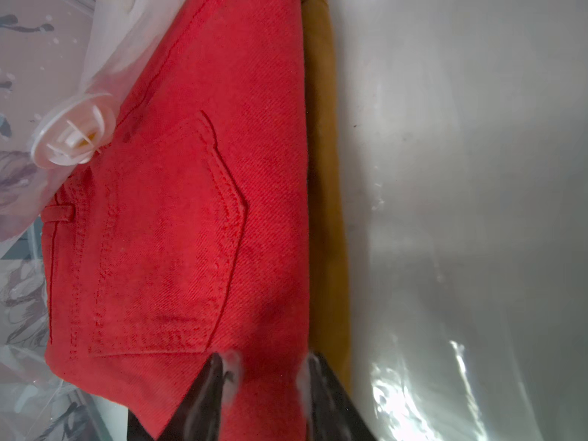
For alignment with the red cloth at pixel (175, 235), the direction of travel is left.
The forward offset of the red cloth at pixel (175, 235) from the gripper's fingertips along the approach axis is 6.1 centimetres.
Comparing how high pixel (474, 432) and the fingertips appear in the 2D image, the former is lower.
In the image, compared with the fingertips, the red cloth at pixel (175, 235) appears higher.
